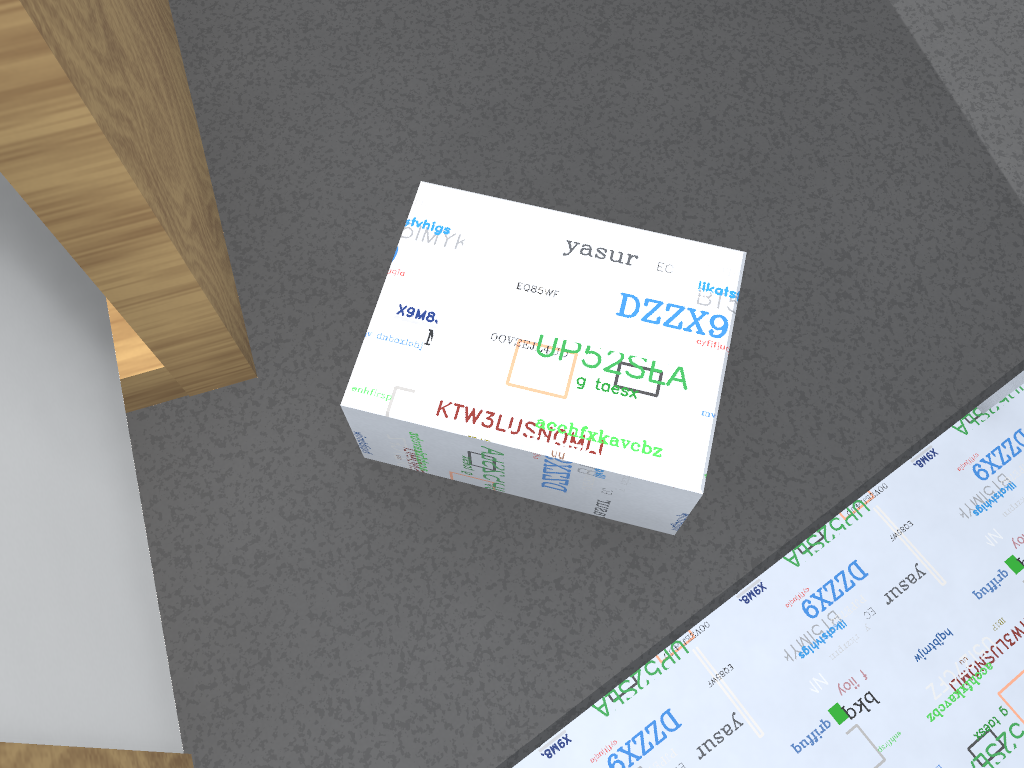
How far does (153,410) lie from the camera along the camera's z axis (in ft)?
0.730

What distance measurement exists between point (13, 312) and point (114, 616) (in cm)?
5.6

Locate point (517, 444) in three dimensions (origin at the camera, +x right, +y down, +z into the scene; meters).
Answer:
(0.001, 0.012, 0.182)

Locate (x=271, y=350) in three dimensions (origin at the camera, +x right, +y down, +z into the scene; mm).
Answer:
(-61, -8, 229)

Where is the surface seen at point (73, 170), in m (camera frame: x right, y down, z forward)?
(-0.070, -0.034, 0.145)

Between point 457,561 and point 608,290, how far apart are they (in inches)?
2.78

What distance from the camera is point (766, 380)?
8.91 inches

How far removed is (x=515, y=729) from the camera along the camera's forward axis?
19.4 centimetres

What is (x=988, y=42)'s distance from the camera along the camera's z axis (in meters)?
0.270

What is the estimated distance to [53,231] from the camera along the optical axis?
0.512ft

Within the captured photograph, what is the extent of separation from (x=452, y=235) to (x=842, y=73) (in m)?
0.140

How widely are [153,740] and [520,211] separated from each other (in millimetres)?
129

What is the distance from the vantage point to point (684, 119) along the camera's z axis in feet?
0.848

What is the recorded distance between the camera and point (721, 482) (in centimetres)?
21.6

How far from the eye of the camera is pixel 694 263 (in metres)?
0.199

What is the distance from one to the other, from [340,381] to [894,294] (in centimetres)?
14.5

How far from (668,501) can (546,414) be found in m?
0.032

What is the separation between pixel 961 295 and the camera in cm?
23.6
